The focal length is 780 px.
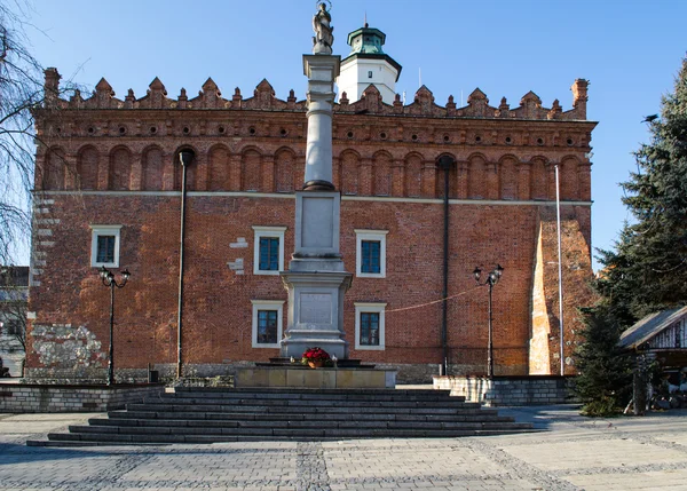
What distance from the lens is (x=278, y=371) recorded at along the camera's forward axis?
15312mm

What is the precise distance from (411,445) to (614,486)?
3.96 metres

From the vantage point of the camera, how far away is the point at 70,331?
28797 mm

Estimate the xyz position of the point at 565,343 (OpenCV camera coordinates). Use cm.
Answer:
(784, 348, 2758)

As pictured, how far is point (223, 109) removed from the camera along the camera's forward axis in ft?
98.5

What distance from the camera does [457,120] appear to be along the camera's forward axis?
30500 millimetres

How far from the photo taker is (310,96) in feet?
60.4

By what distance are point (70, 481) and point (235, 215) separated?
20.7 metres

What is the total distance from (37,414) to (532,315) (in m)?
18.2

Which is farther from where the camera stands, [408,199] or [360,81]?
[360,81]

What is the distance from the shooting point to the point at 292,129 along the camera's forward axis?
99.2 ft

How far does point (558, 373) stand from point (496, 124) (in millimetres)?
9924

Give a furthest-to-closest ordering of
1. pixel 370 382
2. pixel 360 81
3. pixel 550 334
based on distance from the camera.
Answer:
pixel 360 81 → pixel 550 334 → pixel 370 382

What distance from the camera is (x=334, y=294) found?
17.1 meters

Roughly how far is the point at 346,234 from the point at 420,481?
20.9m

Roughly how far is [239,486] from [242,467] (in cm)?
124

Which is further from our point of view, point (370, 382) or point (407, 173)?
point (407, 173)

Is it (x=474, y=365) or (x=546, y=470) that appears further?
(x=474, y=365)

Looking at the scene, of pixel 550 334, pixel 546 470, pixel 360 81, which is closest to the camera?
pixel 546 470

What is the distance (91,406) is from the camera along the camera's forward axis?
17844 mm

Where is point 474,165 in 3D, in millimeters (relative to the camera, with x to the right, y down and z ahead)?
(5159, -3154, 30672)

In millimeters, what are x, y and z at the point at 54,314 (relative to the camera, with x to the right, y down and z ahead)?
(-10733, 2551, 28938)

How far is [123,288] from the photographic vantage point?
29.1 metres
